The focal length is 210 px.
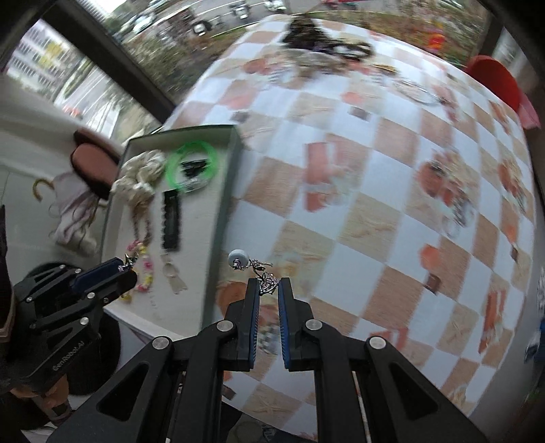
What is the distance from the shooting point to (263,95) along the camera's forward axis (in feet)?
0.917

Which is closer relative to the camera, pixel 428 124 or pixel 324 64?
pixel 428 124

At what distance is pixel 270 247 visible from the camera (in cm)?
24.1

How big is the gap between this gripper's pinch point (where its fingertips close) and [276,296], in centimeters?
10.8

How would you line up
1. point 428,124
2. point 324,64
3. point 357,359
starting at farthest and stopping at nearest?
point 324,64
point 428,124
point 357,359

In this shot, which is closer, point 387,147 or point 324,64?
point 387,147

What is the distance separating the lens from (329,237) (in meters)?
0.229

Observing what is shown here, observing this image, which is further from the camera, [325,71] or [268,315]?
[325,71]

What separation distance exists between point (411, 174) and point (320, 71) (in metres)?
0.226

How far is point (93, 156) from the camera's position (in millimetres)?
397

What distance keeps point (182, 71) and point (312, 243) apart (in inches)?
78.34

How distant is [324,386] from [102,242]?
35.6 cm

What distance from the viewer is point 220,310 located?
0.794ft

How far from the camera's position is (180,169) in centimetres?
28.0

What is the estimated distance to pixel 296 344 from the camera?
71mm

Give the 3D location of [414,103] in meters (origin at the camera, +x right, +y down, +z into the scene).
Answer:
(0.238, -0.209, 0.226)

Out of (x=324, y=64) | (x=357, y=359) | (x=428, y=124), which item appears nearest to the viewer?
(x=357, y=359)

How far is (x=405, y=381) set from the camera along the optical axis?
0.045m

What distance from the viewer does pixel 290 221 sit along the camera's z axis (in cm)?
24.1

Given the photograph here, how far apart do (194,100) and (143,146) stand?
122 millimetres

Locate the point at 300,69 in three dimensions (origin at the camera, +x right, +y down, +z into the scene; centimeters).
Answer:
(5.7, -27.5, 27.1)

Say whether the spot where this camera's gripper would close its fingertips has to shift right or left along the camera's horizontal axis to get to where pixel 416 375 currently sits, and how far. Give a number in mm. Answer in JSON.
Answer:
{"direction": "right", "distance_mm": 48}

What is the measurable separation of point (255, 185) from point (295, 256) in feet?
0.327

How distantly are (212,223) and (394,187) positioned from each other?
0.764 feet

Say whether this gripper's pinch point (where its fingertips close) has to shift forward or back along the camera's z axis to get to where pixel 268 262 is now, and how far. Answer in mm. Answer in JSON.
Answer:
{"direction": "forward", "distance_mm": 110}

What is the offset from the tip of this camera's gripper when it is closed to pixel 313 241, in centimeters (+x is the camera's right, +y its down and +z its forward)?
(5.1, -2.7, 10.3)

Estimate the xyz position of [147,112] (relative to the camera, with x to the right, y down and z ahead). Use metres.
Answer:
(-0.464, -0.467, 0.619)
